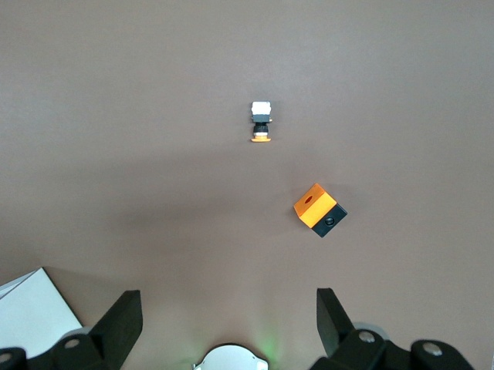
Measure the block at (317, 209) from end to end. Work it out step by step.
True size ~ 8.6 cm
Edge pixels: (304, 195), (334, 226)
Size in pixels = sqrt((334 - 304)**2 + (226 - 195)**2) = 43 px
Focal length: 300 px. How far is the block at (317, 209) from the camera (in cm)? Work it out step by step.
Depth = focal length * true size / size in pixels = 300 * 8.6 / 43 = 60.0 cm
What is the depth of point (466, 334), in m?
0.73
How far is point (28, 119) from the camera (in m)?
0.59
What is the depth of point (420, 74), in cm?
57.7
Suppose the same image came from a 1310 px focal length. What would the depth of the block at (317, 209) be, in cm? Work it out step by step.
Depth = focal length * true size / size in pixels = 1310 * 8.6 / 43 = 262.0 cm
